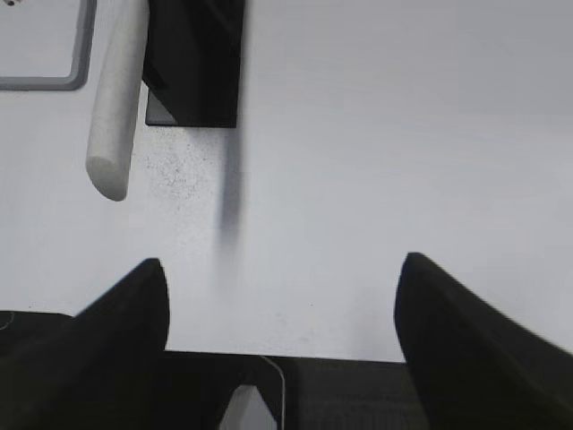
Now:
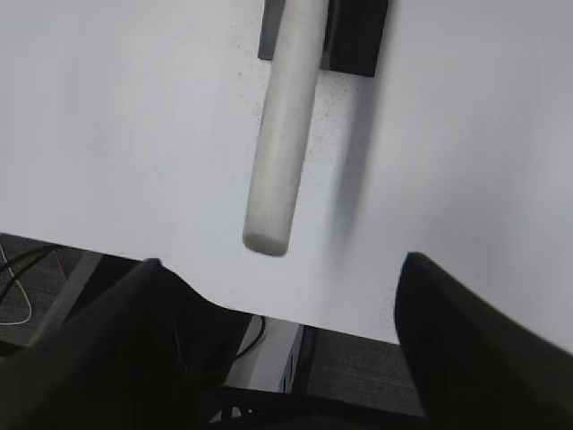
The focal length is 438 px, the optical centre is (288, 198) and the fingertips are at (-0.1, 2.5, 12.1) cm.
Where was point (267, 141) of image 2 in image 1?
[99, 92]
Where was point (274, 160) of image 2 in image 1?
[104, 100]
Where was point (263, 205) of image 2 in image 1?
[96, 135]
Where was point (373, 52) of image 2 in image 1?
[233, 109]
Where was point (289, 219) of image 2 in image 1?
[119, 146]
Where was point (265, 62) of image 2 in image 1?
[151, 126]
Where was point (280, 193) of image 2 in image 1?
[109, 124]
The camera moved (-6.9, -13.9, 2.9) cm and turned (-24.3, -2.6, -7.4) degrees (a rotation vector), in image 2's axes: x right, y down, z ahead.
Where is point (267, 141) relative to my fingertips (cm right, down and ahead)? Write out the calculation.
Same point in image 1: (99, 92)
Lens distortion: small
Corrected for the turn = (99, 92) rotated by (24.3, 2.6, 7.4) degrees = (112, -168)
Parallax in y = -168 − 141 = -309 px
Pixels from centre = -168 − 198 = -366 px
Depth = (focal length × move down − pixels from centre × move ahead) / parallax = (438 × (-13.9) − (-366) × 2.9) / (-309) = (-6088.2 − (-1061.4)) / (-309) = -5026.8 / (-309) = 16.3 cm
Right of the camera = (x − centre x) × depth / focal length = (267 − 288) × 16.3 / 438 = -0.8 cm
Down from the camera = (y − centre y) × depth / focal length = (141 − 198) × 16.3 / 438 = -2.1 cm
Offset = (right, down, depth) − fingertips = (-0.8, -2.1, 16.3) − (-0.1, 2.5, 12.1) = (-0.7, -4.6, 4.2) cm
Would closing now pinch that exact spot? no
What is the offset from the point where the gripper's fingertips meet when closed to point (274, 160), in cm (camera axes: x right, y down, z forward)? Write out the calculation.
Same point in image 1: (104, 100)
Lens distortion: small
Corrected for the turn = (104, 100) rotated by (24.3, 2.6, 7.4) degrees = (118, -155)
Parallax in y = -155 − 160 = -315 px
Pixels from centre = -155 − 198 = -353 px
Depth = (focal length × move down − pixels from centre × move ahead) / parallax = (438 × (-13.9) − (-353) × 2.9) / (-315) = (-6088.2 − (-1023.7)) / (-315) = -5064.5 / (-315) = 16.1 cm
Right of the camera = (x − centre x) × depth / focal length = (274 − 288) × 16.1 / 438 = -0.5 cm
Down from the camera = (y − centre y) × depth / focal length = (160 − 198) × 16.1 / 438 = -1.4 cm
Offset = (right, down, depth) − fingertips = (-0.5, -1.4, 16.1) − (-0.1, 2.5, 12.1) = (-0.4, -3.9, 4.0) cm
Would closing now pinch that exact spot? no
